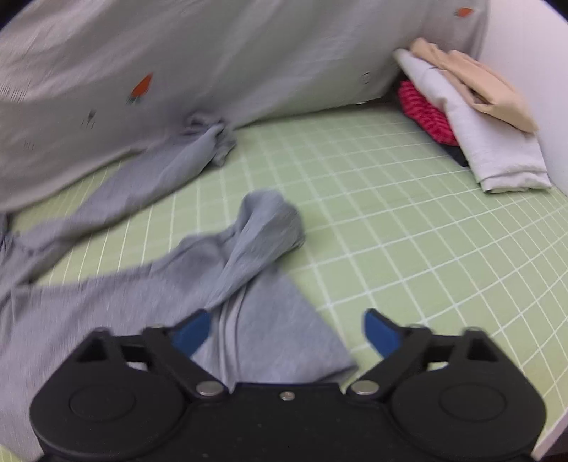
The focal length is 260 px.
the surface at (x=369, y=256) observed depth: 26.4 cm
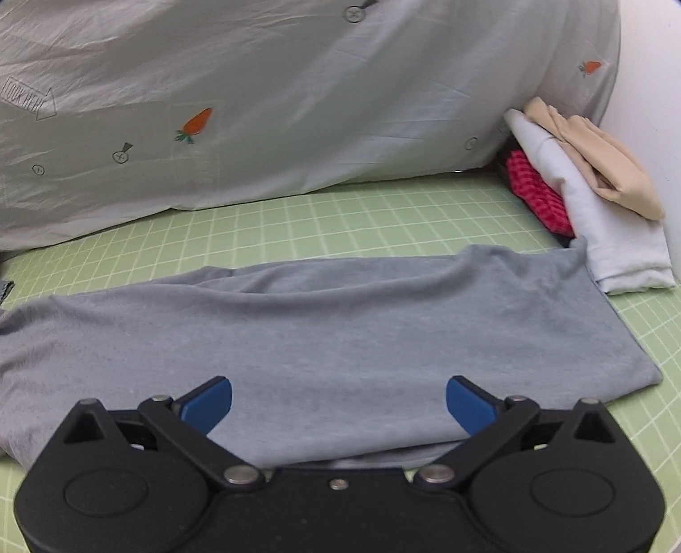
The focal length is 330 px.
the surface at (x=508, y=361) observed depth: 27.0 cm
